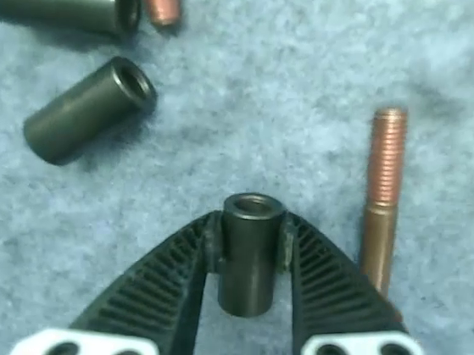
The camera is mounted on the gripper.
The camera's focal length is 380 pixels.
Q1. How wide must the gripper open to fit around the loose sleeve at x=88, y=111? (Unit: centimetres)
A1. approx. 1.4 cm

Q2. How far apart are the held sleeve at x=248, y=267 and the loose sleeve at x=88, y=111 in real space, point to point? (Unit: centimetres)
A2. approx. 6.2 cm

Q3. How much does the loose sleeve at x=88, y=111 measure along its longest side? (Unit: centimetres)
A3. approx. 3.7 cm

